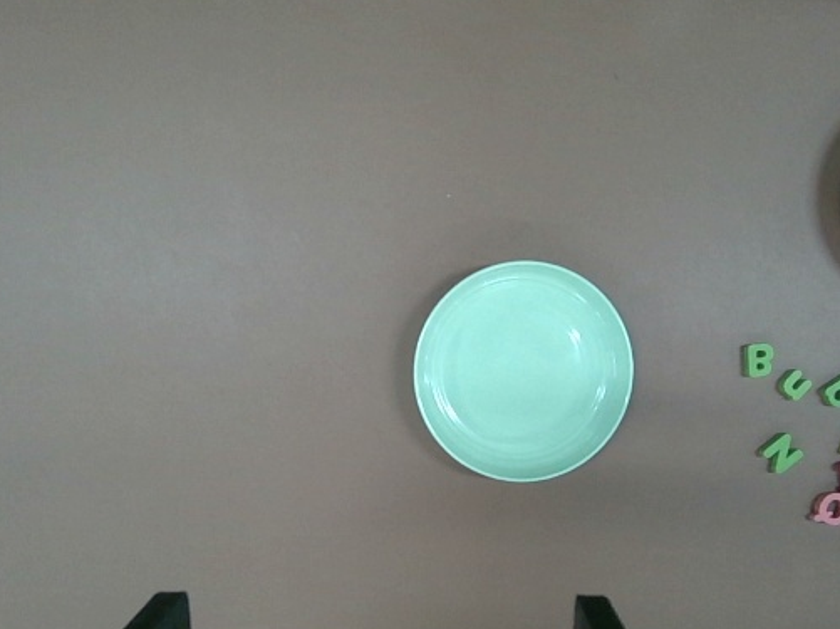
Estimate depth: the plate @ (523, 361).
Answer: About 60.9 cm
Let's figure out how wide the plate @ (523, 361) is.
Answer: About 19.9 cm
